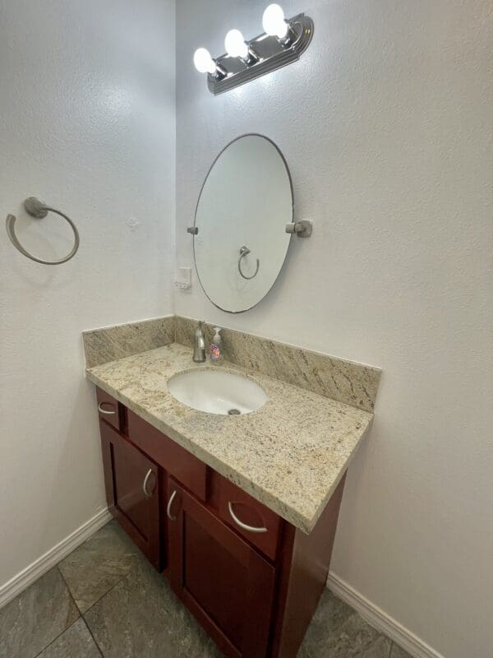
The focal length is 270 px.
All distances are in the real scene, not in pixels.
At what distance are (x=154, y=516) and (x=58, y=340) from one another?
0.73m

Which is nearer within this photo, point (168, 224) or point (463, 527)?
point (463, 527)

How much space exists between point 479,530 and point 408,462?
23cm

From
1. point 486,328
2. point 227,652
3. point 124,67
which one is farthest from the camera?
point 124,67

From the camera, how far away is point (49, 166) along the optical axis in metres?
0.87

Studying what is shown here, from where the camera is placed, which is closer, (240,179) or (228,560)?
(228,560)

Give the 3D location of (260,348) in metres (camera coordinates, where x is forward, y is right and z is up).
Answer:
(1.09, 0.05, -0.08)

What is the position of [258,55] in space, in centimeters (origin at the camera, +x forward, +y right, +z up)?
(89, 4, 90)

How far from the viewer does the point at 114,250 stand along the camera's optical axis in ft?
3.59

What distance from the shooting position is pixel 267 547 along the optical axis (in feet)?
2.07

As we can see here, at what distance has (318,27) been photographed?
2.61 feet

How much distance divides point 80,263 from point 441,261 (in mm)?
1163

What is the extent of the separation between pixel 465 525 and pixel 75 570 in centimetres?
146

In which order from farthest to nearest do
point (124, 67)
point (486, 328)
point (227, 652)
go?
point (124, 67) > point (227, 652) > point (486, 328)

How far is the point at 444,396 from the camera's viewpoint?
746mm

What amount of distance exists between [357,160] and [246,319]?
650mm

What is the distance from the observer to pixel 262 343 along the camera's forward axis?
108cm

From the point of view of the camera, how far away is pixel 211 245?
1.18 m

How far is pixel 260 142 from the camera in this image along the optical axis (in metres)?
0.96

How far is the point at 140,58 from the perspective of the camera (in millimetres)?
1032

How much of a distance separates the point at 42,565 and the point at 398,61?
2.10m

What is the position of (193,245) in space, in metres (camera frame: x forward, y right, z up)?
(1.24, -0.24, 0.38)
